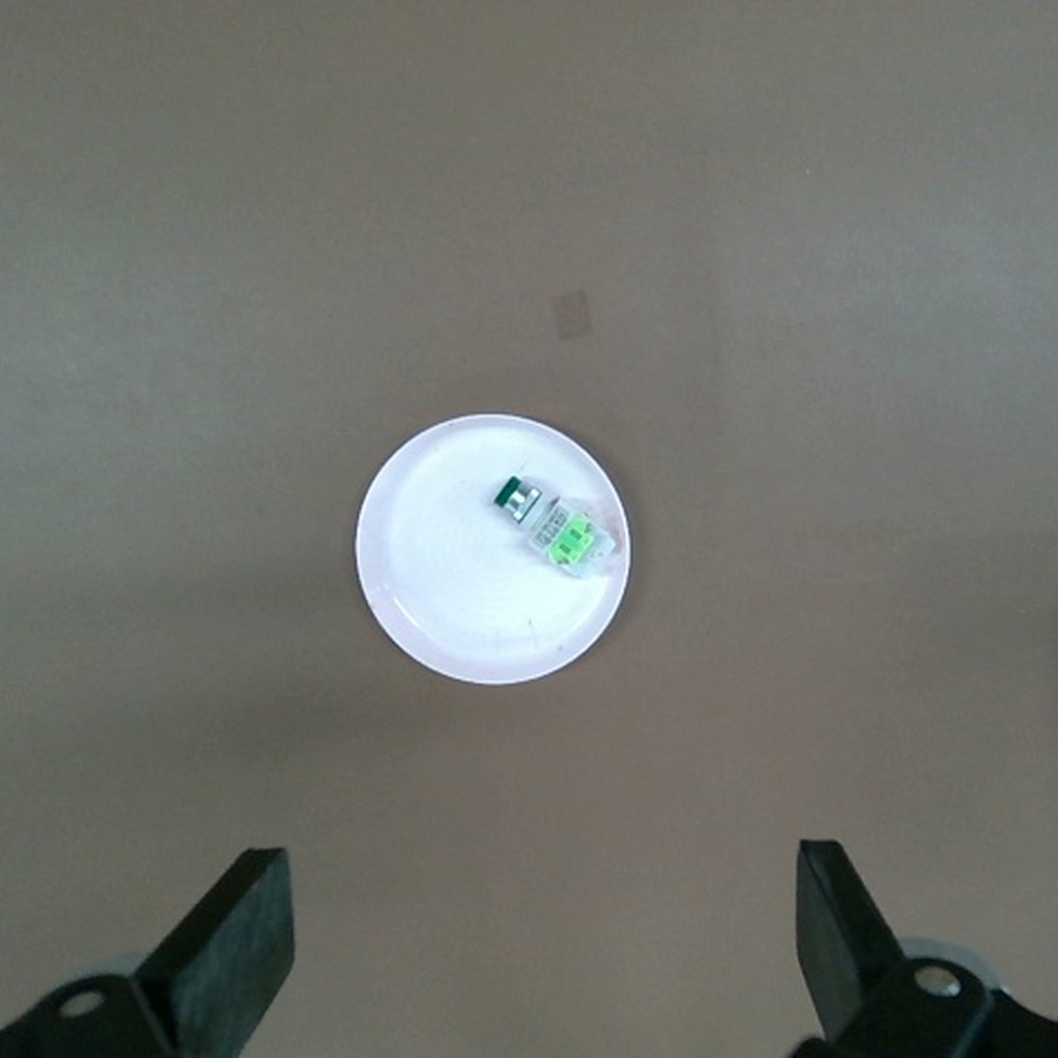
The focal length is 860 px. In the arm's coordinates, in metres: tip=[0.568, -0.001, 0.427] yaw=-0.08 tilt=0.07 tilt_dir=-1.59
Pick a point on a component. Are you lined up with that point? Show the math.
Component: pixel (554, 527)
Going straight down, the gripper lands at: (586, 538)
Offset right in the picture ≈ -0.022 m
Offset up in the picture ≈ 0.007 m
Picture right, in the arm's axes = (cos(yaw), sin(yaw)) = (cos(-0.08), sin(-0.08)) = (0.997, -0.080)
Picture up, in the arm's axes = (-sin(yaw), cos(yaw)) = (0.080, 0.997)
Move = offset right × picture right + offset up × picture up = -0.022 × (0.997, -0.080) + 0.007 × (0.080, 0.997) = (-0.021, 0.009) m
Goal = tip + move = (0.568, -0.001) + (-0.021, 0.009) = (0.547, 0.008) m
Length of the move = √((-0.021)² + 0.009²) = 0.023 m
Lined up (within 0.02 m)? 0.023 ≥ 0.02, so no
